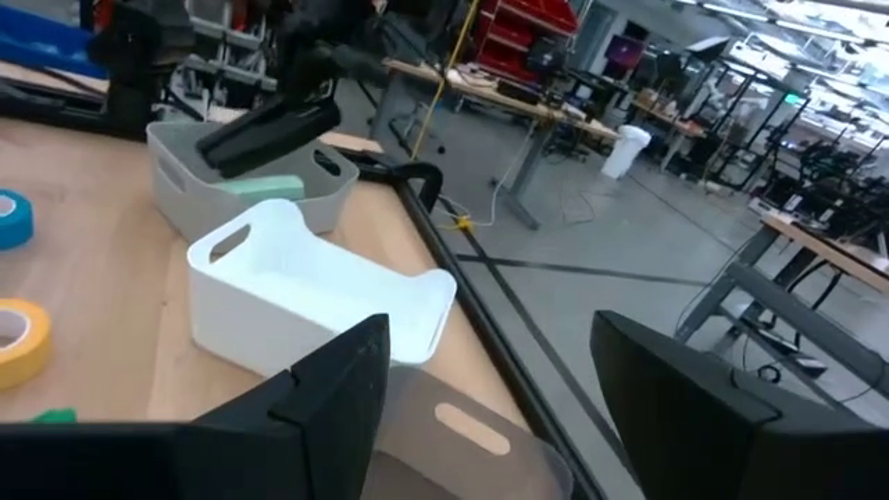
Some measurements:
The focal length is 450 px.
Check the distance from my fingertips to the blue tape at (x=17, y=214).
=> 44.6 centimeters.
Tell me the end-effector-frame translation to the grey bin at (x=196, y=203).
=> Left: 24.7 centimeters, down: 4.9 centimeters and forward: 31.5 centimeters.
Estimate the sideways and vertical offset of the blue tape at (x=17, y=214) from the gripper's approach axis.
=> Left: 36.2 centimeters and down: 4.3 centimeters.
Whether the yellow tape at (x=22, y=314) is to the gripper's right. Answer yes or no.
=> No.
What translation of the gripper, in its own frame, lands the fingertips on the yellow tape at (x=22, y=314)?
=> Left: 29.3 centimeters, down: 8.7 centimeters and forward: 16.7 centimeters.
